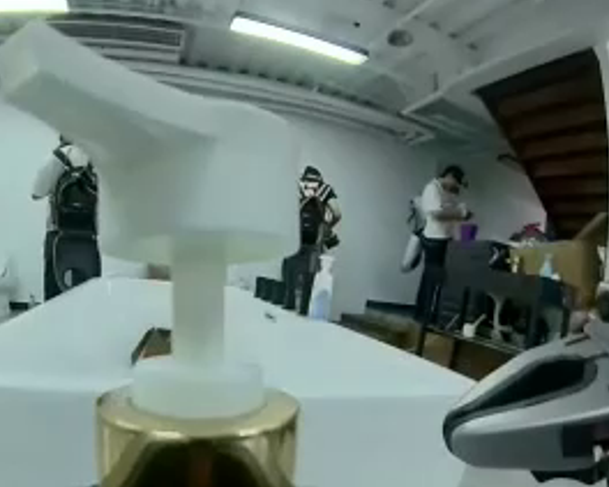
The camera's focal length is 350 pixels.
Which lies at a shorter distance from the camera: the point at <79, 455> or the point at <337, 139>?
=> point at <79, 455>
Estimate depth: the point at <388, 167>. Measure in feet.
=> 15.7
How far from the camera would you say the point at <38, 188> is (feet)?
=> 5.9
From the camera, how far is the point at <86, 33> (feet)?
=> 8.3
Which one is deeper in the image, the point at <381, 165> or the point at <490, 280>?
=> point at <381, 165>
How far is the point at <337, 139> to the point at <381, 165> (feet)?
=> 2.3
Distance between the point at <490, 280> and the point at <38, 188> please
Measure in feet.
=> 10.0
